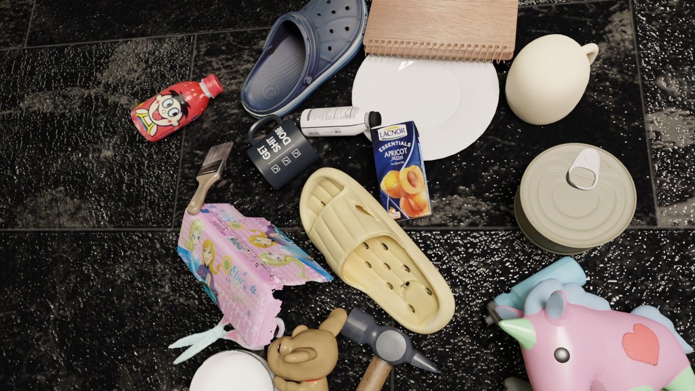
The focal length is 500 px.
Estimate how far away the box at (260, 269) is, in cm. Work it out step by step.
Edge pixels: (184, 214), (280, 309)
Physical size across the view ≈ 17.9 cm
Apparent size = √((280 - 184)² + (309 - 214)²) = 135 px
Distance = focal length × physical size / apparent size = 500 × 17.9 / 135 = 66.3 cm
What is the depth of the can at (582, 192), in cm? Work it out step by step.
Edge pixels: (514, 199), (636, 199)
Physical size across the view ≈ 15.2 cm
Apparent size = 636 - 514 = 122 px
Distance = focal length × physical size / apparent size = 500 × 15.2 / 122 = 62.3 cm
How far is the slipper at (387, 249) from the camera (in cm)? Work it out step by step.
Edge pixels: (306, 180), (441, 329)
Physical size across the view ≈ 25.5 cm
Apparent size = √((441 - 306)² + (329 - 180)²) = 201 px
Distance = focal length × physical size / apparent size = 500 × 25.5 / 201 = 63.4 cm
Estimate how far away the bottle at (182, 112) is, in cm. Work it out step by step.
Edge pixels: (137, 128), (218, 80)
Physical size across the view ≈ 14.6 cm
Apparent size = √((218 - 137)² + (128 - 80)²) = 94 px
Distance = focal length × physical size / apparent size = 500 × 14.6 / 94 = 77.7 cm
